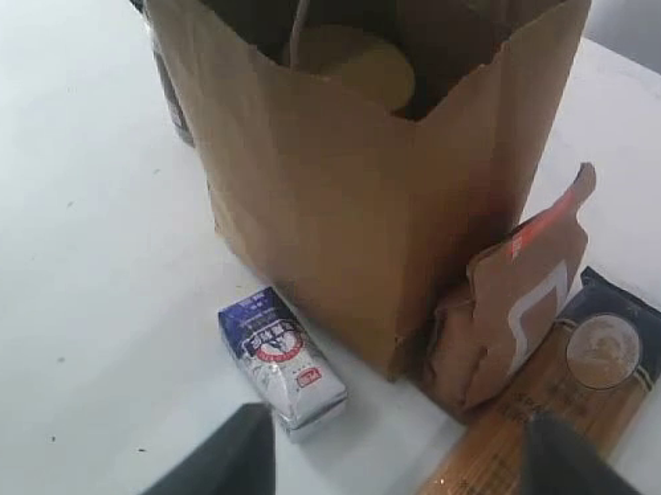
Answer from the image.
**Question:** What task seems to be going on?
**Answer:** The gripper seems to be moving in to pick up a grocery item, perhaps to pack it into the paper bag.

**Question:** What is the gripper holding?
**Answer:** The gripper doesn't appear to be holding anything.

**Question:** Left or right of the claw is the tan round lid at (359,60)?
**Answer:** Left

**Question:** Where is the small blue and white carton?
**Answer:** It is lying on the white surface next to the brown paper bag.

